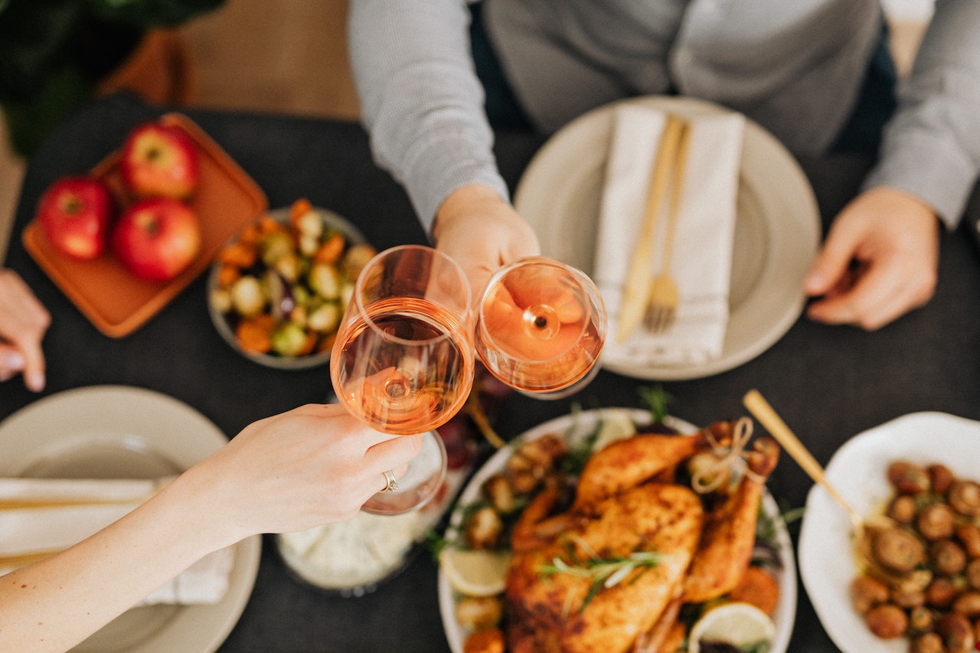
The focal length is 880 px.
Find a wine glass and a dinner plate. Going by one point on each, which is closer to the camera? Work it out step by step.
Wine glass: at (406, 359), depth ≈ 51.5 cm
Dinner plate: at (756, 229), depth ≈ 79.3 cm
Compare the depths: 51.5 < 79.3
Answer: wine glass
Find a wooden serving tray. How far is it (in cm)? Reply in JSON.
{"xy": [108, 273], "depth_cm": 82.1}
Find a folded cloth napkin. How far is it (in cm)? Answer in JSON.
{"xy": [689, 234], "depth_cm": 78.2}
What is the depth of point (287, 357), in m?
0.77
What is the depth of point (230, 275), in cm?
77.8
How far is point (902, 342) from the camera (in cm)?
78.3
